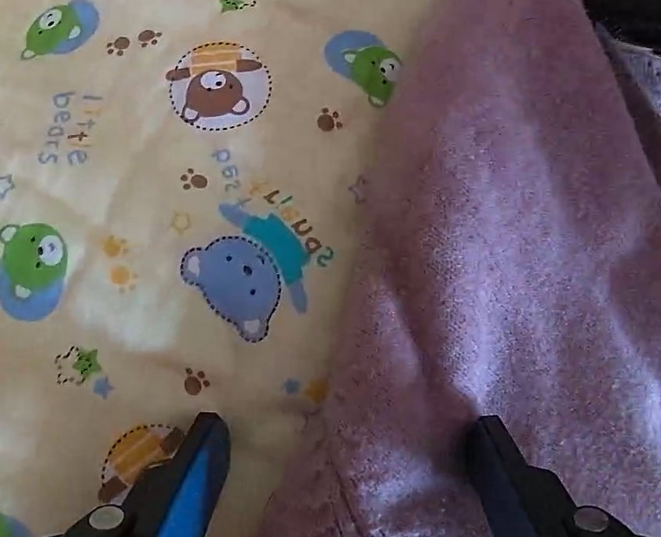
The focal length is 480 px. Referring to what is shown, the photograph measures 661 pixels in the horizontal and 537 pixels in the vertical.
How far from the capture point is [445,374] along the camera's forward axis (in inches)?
4.25

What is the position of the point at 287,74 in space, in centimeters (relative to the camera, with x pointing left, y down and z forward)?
(1.3, -5.6, 13.3)

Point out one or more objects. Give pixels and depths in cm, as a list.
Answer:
- small lilac knitted sweater (515, 242): 12.1 cm
- yellow bear-print blanket (44, 164): 11.4 cm

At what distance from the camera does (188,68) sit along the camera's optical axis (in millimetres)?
127

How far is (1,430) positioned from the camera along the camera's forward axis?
9.2 centimetres

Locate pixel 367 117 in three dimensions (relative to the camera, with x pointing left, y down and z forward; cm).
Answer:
(-1.0, -4.4, 13.5)

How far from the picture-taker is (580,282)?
0.411ft

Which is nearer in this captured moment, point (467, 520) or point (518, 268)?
point (467, 520)

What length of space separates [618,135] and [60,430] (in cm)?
17.9

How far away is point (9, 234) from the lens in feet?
0.35

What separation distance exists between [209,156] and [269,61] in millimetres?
35

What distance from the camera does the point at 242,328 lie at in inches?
4.53

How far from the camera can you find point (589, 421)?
115 millimetres

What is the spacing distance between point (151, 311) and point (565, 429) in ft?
0.36

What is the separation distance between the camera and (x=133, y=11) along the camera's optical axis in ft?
0.42

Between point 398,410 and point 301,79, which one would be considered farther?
point 301,79

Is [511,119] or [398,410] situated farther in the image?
[511,119]

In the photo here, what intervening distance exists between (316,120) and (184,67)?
4.2cm
